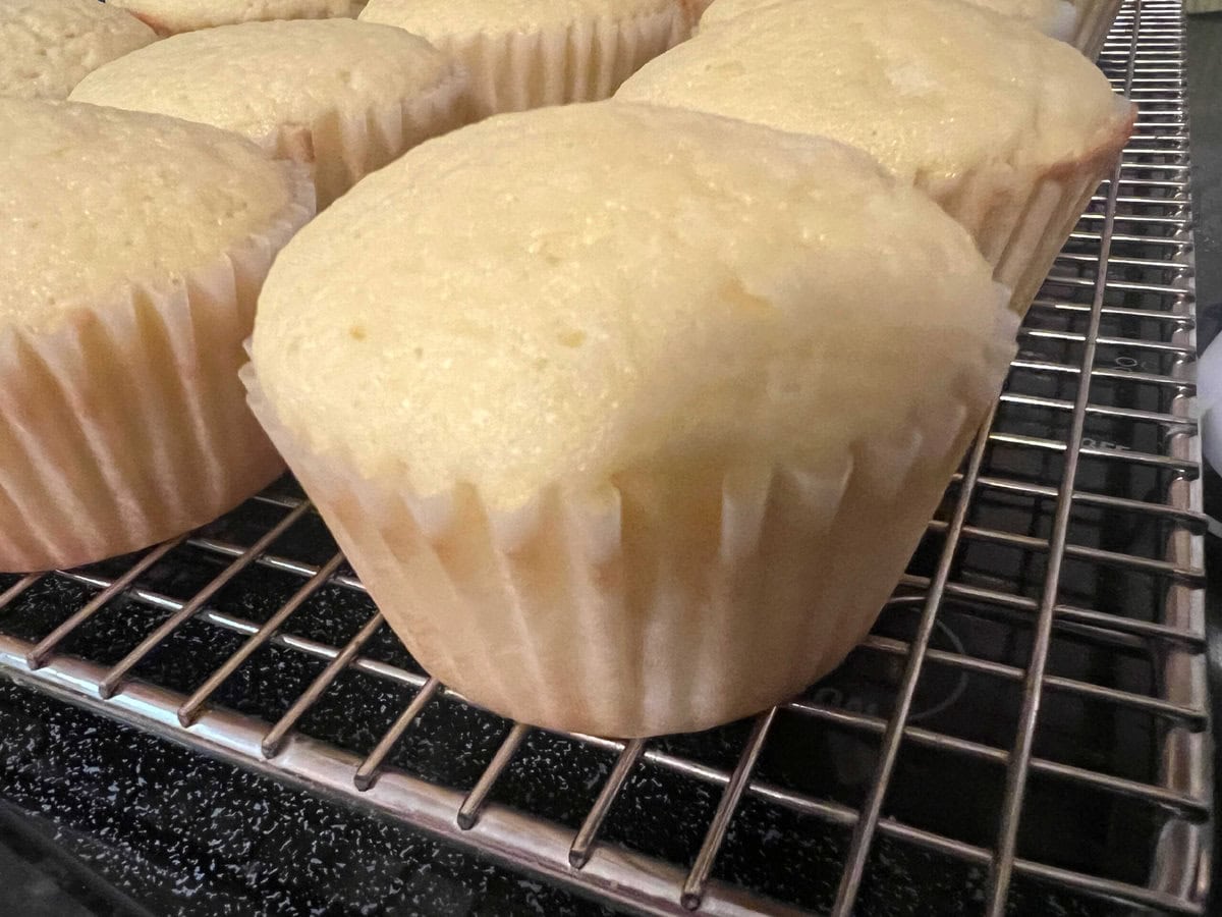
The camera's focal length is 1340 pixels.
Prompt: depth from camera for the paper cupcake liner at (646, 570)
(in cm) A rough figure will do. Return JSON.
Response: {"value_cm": 12}

